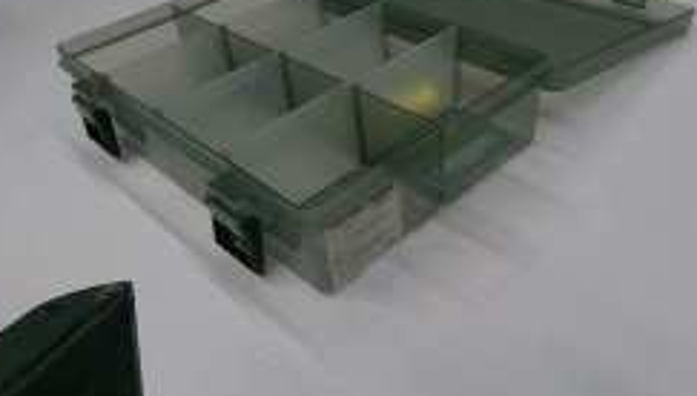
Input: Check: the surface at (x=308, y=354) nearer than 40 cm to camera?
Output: Yes.
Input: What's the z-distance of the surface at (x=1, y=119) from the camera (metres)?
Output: Maybe 0.364 m.
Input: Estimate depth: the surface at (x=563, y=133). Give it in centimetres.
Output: The surface at (x=563, y=133) sits about 28.1 cm away.
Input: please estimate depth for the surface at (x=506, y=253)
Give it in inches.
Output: That's 9.0 in.
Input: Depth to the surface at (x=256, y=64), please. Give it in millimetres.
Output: Its depth is about 280 mm.
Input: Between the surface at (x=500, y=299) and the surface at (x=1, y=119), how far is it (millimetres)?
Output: Best guess: 301 mm.
